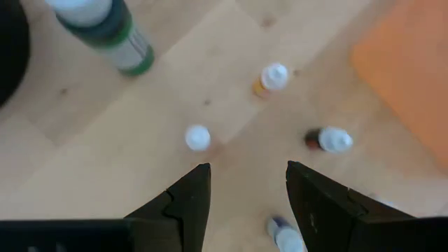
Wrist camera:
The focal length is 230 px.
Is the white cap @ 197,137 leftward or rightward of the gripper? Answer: The answer is left.
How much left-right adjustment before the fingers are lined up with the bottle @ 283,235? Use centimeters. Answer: Close to 3.4 centimeters to the right.
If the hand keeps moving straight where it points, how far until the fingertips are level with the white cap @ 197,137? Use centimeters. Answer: The white cap @ 197,137: 7.2 centimeters.
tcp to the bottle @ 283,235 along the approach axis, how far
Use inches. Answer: Something like 1.4 inches.
